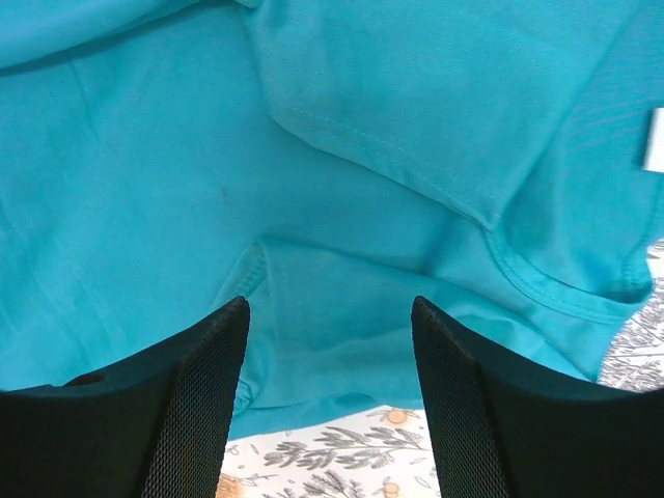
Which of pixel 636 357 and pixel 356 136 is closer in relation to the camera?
pixel 356 136

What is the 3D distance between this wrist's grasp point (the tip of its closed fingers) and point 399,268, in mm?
81

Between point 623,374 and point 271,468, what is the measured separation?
230mm

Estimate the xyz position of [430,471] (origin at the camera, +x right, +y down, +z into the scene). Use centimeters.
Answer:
(6.5, 14.6, 27.0)

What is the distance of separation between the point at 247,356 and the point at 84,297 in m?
0.103

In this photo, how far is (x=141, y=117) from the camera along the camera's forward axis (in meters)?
0.207

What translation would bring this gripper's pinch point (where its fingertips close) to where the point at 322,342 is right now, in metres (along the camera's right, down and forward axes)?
(-0.005, 0.033, 0.088)

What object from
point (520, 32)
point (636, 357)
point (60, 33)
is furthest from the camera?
point (636, 357)

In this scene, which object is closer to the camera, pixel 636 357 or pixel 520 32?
pixel 520 32

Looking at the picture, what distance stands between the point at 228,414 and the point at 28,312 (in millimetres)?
199

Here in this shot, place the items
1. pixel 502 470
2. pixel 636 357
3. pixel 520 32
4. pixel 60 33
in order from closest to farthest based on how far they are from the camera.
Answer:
1. pixel 502 470
2. pixel 520 32
3. pixel 60 33
4. pixel 636 357

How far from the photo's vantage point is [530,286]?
7.95 inches

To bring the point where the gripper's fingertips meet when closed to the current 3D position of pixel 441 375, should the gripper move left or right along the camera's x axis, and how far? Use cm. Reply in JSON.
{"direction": "right", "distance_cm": 3.0}

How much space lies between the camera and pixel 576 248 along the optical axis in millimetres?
191

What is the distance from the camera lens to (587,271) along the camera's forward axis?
19.8 cm

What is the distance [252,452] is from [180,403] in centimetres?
21.8

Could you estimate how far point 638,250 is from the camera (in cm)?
19.7

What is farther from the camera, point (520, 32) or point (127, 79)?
point (127, 79)

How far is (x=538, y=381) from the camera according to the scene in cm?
7.4

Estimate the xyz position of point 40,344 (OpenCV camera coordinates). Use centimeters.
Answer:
(-18.4, 5.8, 25.4)

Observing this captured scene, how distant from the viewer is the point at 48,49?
18.9 centimetres

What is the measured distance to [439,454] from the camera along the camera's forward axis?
11.1cm

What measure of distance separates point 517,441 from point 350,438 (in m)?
0.222

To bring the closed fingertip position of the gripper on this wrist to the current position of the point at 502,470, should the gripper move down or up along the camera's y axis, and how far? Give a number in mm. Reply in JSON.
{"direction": "down", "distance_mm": 18}

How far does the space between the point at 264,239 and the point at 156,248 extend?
0.206 feet

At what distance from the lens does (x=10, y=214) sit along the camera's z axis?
0.747ft

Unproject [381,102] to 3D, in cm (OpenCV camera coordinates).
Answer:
(2.2, -6.8, 18.2)
